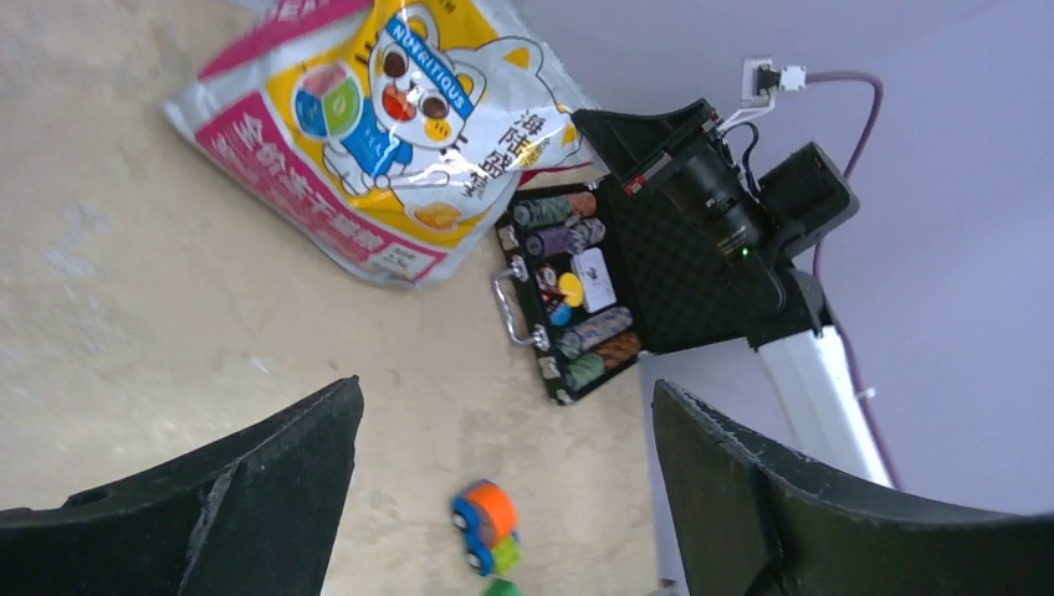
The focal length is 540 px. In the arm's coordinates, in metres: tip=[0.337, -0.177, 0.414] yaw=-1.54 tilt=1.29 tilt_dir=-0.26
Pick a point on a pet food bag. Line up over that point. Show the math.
Pet food bag: pixel (378, 111)
Going straight down, the gripper lands at: (157, 448)
Error right in the image ≈ 0.066 m
Error up in the image ≈ 0.261 m
Image right, in the arm's axes = (cos(yaw), sin(yaw)) = (cos(-1.54), sin(-1.54)) = (0.031, -1.000)
Image up, in the arm's axes = (-sin(yaw), cos(yaw)) = (1.000, 0.031)
Move = error right × image right + error up × image up = 0.066 × (0.031, -1.000) + 0.261 × (1.000, 0.031) = (0.263, -0.058) m
Goal = tip + move = (0.337, -0.177) + (0.263, -0.058) = (0.600, -0.235) m
Distance to move = √(0.263² + (-0.058)²) = 0.269 m
Lined up before the move (within 0.02 m)? 0.269 ≥ 0.02, so no
